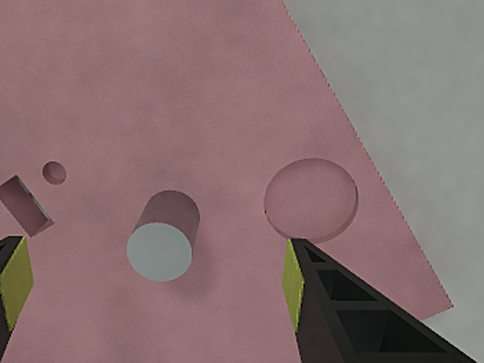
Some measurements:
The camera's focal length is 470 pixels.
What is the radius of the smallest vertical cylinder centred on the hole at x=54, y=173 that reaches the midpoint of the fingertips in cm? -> 5.5 cm.
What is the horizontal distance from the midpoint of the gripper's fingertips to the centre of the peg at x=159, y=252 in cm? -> 1.2 cm.
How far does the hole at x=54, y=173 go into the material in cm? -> 0.6 cm.
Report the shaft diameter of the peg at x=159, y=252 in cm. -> 2.4 cm.
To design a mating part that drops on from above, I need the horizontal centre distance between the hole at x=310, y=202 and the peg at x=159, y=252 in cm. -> 5.9 cm.
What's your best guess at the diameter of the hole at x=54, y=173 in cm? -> 1.1 cm.
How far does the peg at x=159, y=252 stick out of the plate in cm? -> 3.3 cm.
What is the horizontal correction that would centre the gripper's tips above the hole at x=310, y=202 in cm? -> 5.4 cm.
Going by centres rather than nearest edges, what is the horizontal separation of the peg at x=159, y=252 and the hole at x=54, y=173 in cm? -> 5.3 cm.
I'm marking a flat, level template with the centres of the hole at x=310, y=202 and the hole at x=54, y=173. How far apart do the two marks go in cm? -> 10.9 cm.
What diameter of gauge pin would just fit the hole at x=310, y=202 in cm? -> 3.9 cm.
